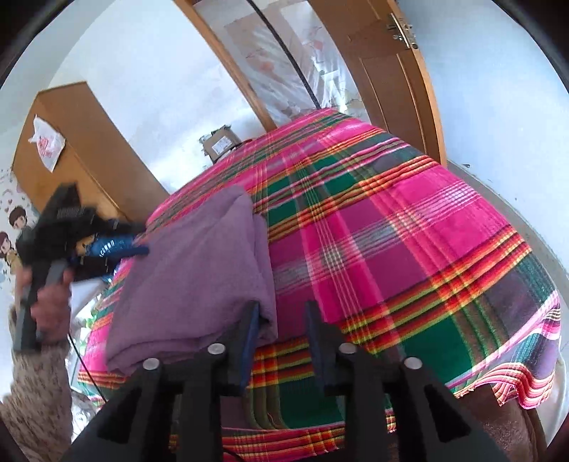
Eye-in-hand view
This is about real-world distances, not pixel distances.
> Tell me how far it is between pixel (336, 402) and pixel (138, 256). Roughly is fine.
0.28 m.
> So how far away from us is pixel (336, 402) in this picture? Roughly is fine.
0.10 m.
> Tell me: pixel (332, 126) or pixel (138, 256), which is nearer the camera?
Pixel (138, 256).
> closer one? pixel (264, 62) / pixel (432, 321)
Pixel (432, 321).
